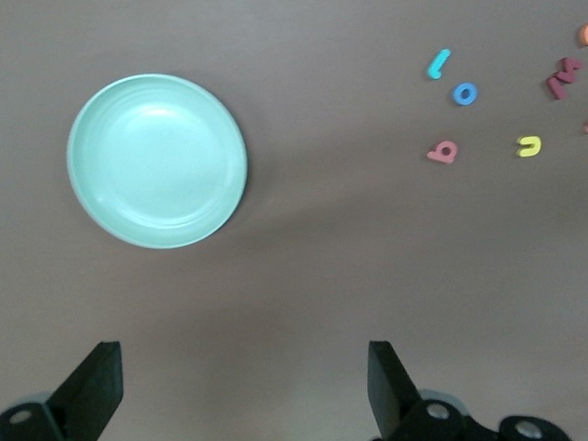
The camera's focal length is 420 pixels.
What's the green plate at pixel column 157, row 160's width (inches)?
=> 7.9 in
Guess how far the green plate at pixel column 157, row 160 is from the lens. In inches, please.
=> 19.2 in
